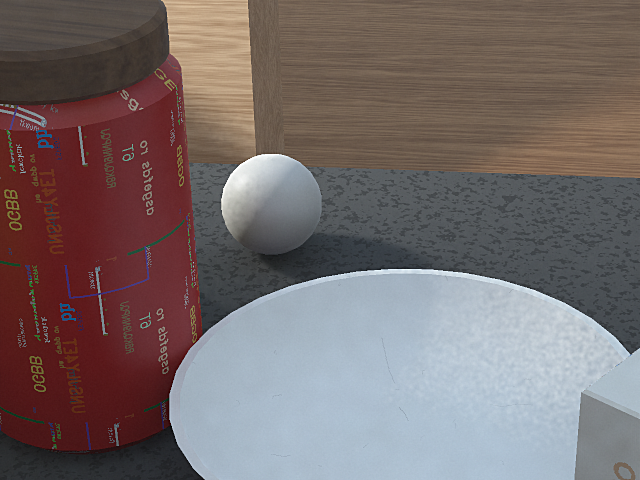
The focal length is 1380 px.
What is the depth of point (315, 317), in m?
0.447
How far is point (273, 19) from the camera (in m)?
1.735
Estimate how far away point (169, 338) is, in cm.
40.7
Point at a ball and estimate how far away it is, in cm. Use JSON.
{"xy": [271, 204], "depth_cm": 49.9}
